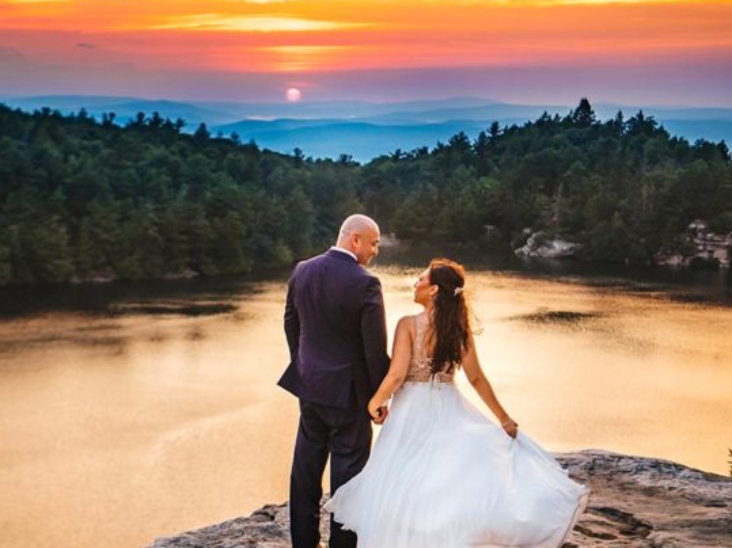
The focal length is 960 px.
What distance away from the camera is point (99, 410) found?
29.5 metres

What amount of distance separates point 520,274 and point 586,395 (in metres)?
35.2

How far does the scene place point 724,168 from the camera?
7671 cm

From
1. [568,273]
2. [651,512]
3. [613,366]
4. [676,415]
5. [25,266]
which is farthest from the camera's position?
[568,273]

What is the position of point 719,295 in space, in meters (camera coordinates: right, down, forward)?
(20.38, 1.23, 55.89)

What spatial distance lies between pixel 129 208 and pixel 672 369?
4185 cm

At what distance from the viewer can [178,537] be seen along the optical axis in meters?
5.76

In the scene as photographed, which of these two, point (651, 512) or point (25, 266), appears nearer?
point (651, 512)

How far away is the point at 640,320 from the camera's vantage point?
46468mm

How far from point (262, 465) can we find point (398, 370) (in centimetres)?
1940

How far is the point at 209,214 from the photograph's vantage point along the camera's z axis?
67249 millimetres

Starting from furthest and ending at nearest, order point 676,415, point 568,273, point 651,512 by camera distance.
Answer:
point 568,273
point 676,415
point 651,512

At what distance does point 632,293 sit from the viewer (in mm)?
56669

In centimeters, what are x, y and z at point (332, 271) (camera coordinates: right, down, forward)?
(-16, -1, 457)

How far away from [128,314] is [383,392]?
44794 millimetres

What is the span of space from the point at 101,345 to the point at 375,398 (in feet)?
119

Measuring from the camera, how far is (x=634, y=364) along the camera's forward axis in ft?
119

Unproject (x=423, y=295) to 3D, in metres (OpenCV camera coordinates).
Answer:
(0.26, 0.10, 4.34)

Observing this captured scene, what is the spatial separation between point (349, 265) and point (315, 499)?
125 centimetres

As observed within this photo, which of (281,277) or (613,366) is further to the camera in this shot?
(281,277)

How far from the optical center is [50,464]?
24.1 metres

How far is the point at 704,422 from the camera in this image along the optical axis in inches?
1118
